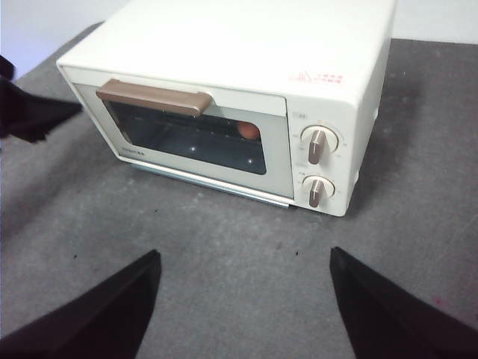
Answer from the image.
1. Where is the handle at (181,102) relative to my fingertips, in my own frame? Roughly is fine.
left 0.06 m, up 0.02 m, forward 0.24 m
